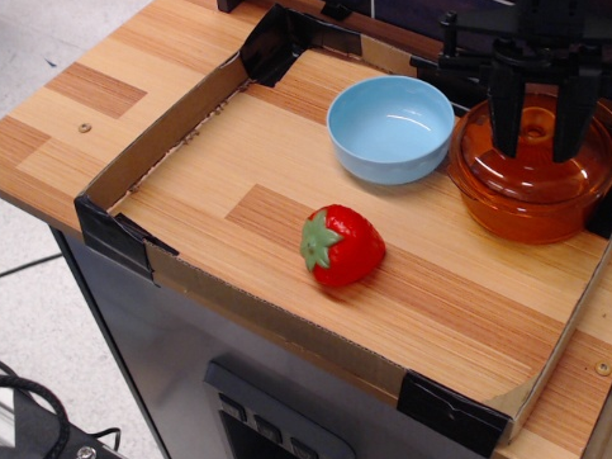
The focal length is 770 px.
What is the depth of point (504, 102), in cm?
36.5
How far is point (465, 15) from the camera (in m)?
0.362
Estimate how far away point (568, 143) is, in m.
0.373
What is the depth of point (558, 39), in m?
0.346
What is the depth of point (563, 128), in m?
0.368
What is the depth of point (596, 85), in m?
0.353
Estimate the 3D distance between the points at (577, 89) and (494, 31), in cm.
4.7
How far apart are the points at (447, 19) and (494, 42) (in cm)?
2.5
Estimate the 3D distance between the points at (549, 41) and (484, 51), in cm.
3.2
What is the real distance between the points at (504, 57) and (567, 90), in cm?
3.5
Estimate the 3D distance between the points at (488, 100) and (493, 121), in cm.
1.2
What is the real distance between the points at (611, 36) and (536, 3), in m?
0.038
